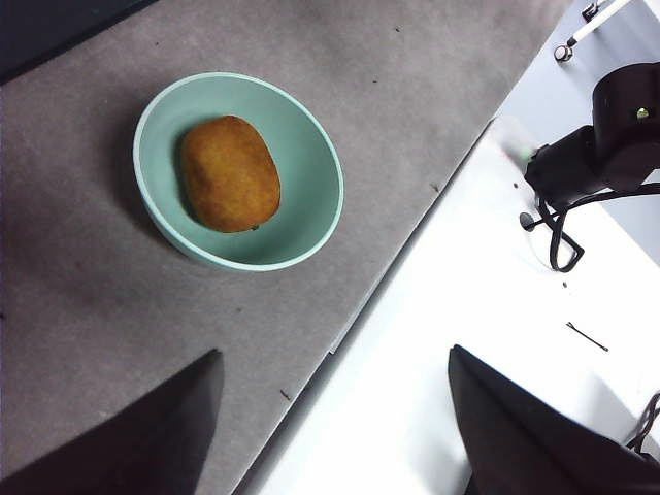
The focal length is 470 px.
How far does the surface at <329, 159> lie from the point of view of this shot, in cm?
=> 30.1 cm
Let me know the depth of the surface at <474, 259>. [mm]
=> 405 mm
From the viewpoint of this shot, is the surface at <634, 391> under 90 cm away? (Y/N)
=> Y
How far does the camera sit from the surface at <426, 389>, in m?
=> 0.343 m
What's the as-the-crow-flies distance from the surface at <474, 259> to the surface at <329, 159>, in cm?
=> 17.5 cm
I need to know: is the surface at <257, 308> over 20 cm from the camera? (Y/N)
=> Y
